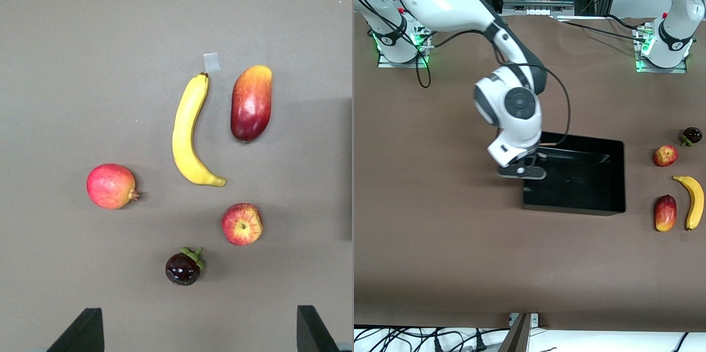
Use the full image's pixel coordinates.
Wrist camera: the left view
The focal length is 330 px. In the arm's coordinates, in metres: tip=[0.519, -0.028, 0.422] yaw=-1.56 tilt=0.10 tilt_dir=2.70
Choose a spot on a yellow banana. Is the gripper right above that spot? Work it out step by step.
Yellow banana: pixel (188, 132)
Where the gripper would land: (228, 181)
Error right in the picture ≈ -0.062 m
Error up in the picture ≈ 0.088 m
Picture right, in the arm's axes = (cos(yaw), sin(yaw)) = (cos(-1.56), sin(-1.56)) = (0.011, -1.000)
Picture up, in the arm's axes = (-sin(yaw), cos(yaw)) = (1.000, 0.011)
Move = error right × picture right + error up × picture up = -0.062 × (0.011, -1.000) + 0.088 × (1.000, 0.011) = (0.087, 0.063) m
New position = tip + move = (0.519, -0.028) + (0.087, 0.063) = (0.606, 0.035) m
Distance to move = √(0.087² + 0.063²) = 0.107 m
Lined up (within 0.02 m)? 0.107 ≥ 0.02, so no
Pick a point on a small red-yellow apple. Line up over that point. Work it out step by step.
Small red-yellow apple: pixel (243, 224)
Where the gripper would land: (228, 181)
Error right in the picture ≈ 0.026 m
Error up in the picture ≈ -0.060 m
Picture right, in the arm's axes = (cos(yaw), sin(yaw)) = (cos(-1.56), sin(-1.56)) = (0.011, -1.000)
Picture up, in the arm's axes = (-sin(yaw), cos(yaw)) = (1.000, 0.011)
Move = error right × picture right + error up × picture up = 0.026 × (0.011, -1.000) + (-0.060) × (1.000, 0.011) = (-0.060, -0.027) m
New position = tip + move = (0.519, -0.028) + (-0.060, -0.027) = (0.459, -0.055) m
Distance to move = √((-0.060)² + (-0.027)²) = 0.066 m
Already lined up (within 0.02 m)? 0.066 ≥ 0.02, so no
